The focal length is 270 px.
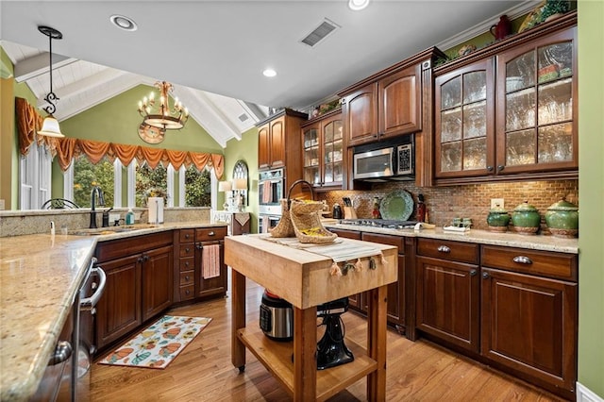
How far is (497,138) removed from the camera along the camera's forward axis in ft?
7.11

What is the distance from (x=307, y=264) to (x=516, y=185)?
2.17m

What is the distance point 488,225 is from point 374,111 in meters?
1.61

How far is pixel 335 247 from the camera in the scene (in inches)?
59.0

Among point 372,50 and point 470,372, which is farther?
point 372,50

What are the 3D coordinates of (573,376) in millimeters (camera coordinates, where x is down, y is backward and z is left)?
(1022, -1576, -1576)

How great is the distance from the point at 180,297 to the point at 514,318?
306 cm

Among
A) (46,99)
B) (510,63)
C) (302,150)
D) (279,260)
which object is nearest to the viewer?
(279,260)

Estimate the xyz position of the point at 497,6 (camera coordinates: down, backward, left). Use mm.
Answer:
(-1611, -2244, -1619)

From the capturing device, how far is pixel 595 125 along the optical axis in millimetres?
1477

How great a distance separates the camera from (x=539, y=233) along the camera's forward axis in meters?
2.15

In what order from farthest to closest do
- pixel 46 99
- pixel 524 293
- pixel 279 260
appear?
pixel 46 99 > pixel 524 293 > pixel 279 260

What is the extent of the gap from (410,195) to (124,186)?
676 centimetres

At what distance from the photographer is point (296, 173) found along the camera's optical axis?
4.35 meters

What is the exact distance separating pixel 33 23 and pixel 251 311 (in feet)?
11.0

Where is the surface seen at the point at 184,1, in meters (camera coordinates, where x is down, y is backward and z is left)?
(-1.57, -2.13, 0.92)

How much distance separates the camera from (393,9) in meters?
2.25

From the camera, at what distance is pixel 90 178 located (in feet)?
21.0

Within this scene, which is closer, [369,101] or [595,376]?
[595,376]

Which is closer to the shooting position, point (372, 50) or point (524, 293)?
point (524, 293)

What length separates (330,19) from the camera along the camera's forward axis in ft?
7.76

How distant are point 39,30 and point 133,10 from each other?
102 cm

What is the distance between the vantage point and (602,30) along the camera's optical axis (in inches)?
56.4
